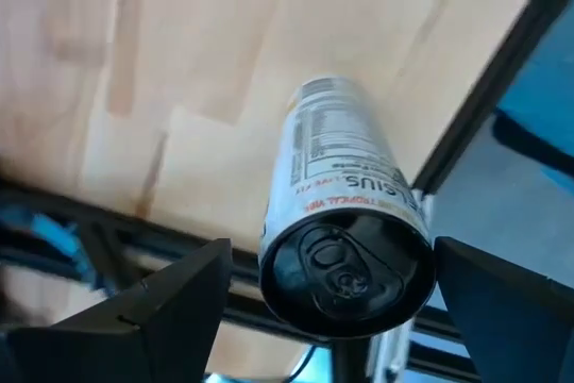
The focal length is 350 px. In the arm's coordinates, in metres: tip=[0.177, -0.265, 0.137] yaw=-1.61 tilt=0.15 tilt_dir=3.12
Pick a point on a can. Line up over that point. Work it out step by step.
Can: pixel (348, 277)
Where the gripper would land: (336, 254)
Error right in the picture ≈ 0.004 m
Error up in the picture ≈ -0.005 m
Picture right, in the arm's axes = (cos(yaw), sin(yaw)) = (cos(-1.61), sin(-1.61)) = (-0.039, -0.999)
Picture up, in the arm's axes = (-sin(yaw), cos(yaw)) = (0.999, -0.039)
Move = error right * picture right + error up * picture up = 0.004 * (-0.039, -0.999) + (-0.005) * (0.999, -0.039) = (-0.005, -0.004) m
New position = tip + move = (0.177, -0.265) + (-0.005, -0.004) = (0.172, -0.269) m
Length of the move = sqrt((-0.005)^2 + (-0.004)^2) = 0.006 m
Lined up before the move (within 0.02 m)? 0.006 < 0.02, so yes
